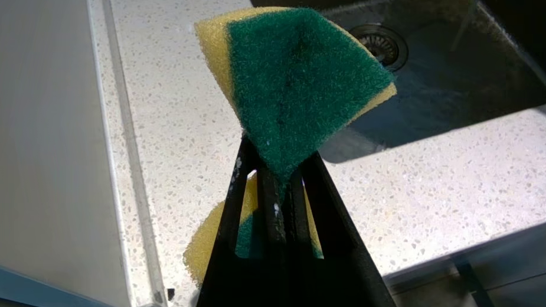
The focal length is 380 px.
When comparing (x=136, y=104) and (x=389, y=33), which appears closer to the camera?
(x=136, y=104)

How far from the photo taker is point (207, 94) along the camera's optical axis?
0.382 metres

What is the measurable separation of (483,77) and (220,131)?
1.752ft

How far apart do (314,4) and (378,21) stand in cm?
12.7

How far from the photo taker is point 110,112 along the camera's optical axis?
353mm

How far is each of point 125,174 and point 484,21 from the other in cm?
72.2

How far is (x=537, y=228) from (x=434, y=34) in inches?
19.69

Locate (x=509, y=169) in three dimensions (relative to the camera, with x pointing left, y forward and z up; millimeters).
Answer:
(-202, 344, -14)

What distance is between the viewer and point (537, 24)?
687 millimetres

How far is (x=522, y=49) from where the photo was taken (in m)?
0.710

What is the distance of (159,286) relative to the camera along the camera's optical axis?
284 mm

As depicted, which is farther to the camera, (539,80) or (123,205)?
(539,80)

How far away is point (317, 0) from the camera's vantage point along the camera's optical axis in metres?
0.717

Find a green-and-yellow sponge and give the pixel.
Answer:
(297,81)

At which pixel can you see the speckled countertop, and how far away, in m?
[454, 186], 0.335 m

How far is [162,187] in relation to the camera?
328mm

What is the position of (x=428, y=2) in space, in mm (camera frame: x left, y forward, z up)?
(-300, 768, 292)

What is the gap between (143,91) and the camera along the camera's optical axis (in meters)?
0.381

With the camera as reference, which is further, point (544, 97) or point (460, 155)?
point (544, 97)
